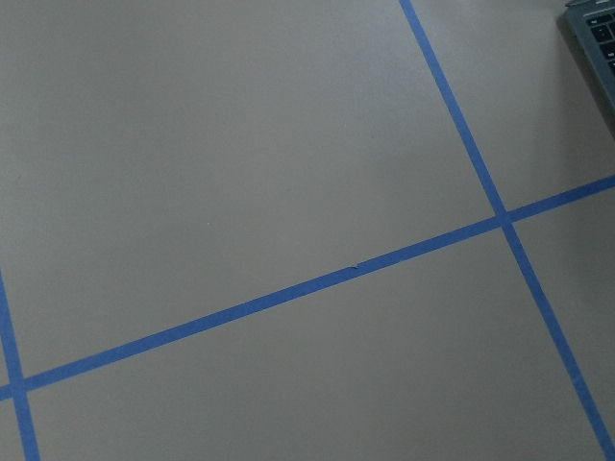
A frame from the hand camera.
Is the point at 285,242 less than 20 centimetres out from the lens? True or false?
False.

How far from the camera would you say the point at 61,120 is? Use centimeters. Leave out the unit.
38.0

Which object lies further away from the lens, the point at 179,446 or the point at 111,121?
point at 111,121

